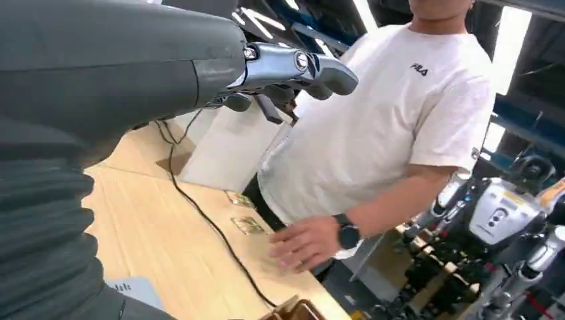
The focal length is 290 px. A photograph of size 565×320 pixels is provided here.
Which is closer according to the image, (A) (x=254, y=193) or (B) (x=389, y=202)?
(B) (x=389, y=202)

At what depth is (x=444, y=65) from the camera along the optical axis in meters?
0.630

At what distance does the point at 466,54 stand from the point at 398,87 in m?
0.154

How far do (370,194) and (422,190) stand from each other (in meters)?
0.133

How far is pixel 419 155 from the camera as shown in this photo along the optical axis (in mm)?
614

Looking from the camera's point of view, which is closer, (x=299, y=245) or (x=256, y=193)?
(x=299, y=245)

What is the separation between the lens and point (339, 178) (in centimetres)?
71.2

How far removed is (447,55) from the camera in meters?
0.636

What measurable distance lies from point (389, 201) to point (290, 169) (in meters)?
0.286

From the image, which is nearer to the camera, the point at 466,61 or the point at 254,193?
the point at 466,61

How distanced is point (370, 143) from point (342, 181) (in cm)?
11.4

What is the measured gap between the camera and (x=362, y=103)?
2.299ft

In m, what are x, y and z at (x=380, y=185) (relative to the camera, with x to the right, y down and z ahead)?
(0.236, 0.058, 0.692)

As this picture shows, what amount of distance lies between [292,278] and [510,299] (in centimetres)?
193.0

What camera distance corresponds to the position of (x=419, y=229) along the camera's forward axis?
2006 millimetres

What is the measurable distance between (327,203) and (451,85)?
384mm

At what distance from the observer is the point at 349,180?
2.308 ft

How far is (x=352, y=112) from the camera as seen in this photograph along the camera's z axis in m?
0.712

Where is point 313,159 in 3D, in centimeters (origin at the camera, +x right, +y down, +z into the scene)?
(8.3, -0.5, 75.0)

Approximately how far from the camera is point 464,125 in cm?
58.3

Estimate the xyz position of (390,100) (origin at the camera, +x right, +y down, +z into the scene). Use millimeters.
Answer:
(250, -141, 662)
